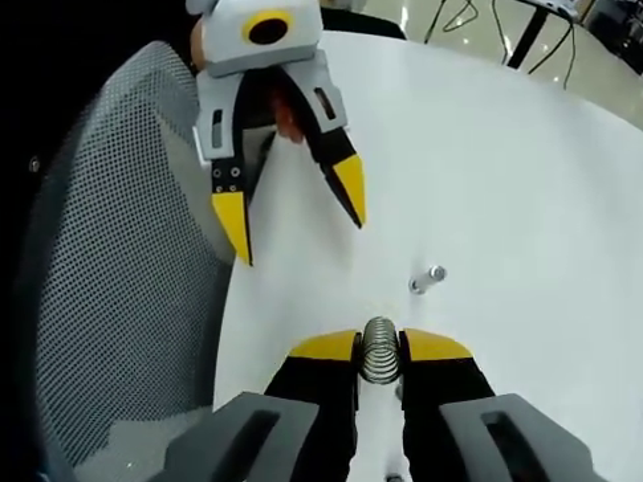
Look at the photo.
### Can you tell how far the spring seen at (382, 354) is from the camera, in inches? Tell me briefly.
4.1 in or so.

### How much more distant from the viewpoint is the spot at pixel (387, 7) than the bare pin seen at (428, 278), in inches? Tell me briefly.
The gap is 56.2 in.

### Determine whether the table seen at (532, 201) is positioned at a distance of less than 24 in from the camera.
yes

### From where this photo was taken, how far away is the spot at pixel (412, 156), in inches? Tell me briefly.
Somewhere near 11.2 in.

### Of the spot at pixel (288, 146) and the spot at pixel (255, 339), is the latter farther from the camera?
no

### Which is nearer to the camera, would you say: the spot at pixel (595, 217) or the spot at pixel (309, 348)? Tell me briefly.
The spot at pixel (309, 348) is closest.

### Compute the depth of the spot at pixel (576, 156) in camera coordinates. (Unit: inches) Tell me briefly.
The spot at pixel (576, 156) sits about 10.8 in away.

